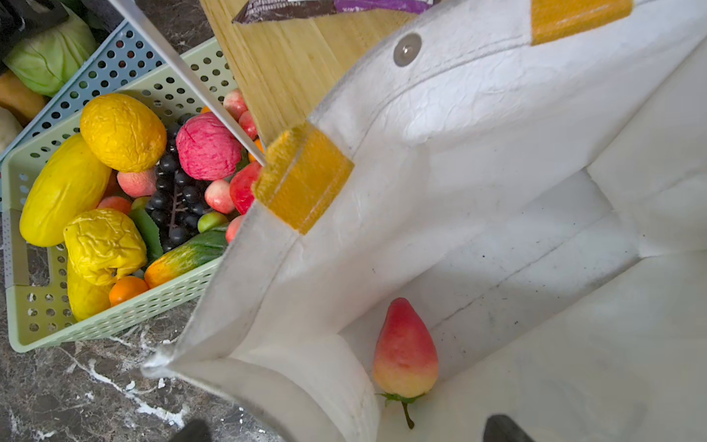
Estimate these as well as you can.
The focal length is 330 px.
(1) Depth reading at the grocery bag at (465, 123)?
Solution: roughly 0.186 meters
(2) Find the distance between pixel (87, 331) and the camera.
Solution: roughly 0.310 meters
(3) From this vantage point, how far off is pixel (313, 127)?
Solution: roughly 0.139 meters
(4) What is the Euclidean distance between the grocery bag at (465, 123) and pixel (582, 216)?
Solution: roughly 0.191 meters
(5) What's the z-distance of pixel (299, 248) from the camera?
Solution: roughly 0.152 meters
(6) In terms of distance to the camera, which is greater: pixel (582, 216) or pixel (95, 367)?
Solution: pixel (95, 367)
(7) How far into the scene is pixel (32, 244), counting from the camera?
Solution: roughly 0.332 meters
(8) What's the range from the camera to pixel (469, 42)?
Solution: roughly 0.153 meters
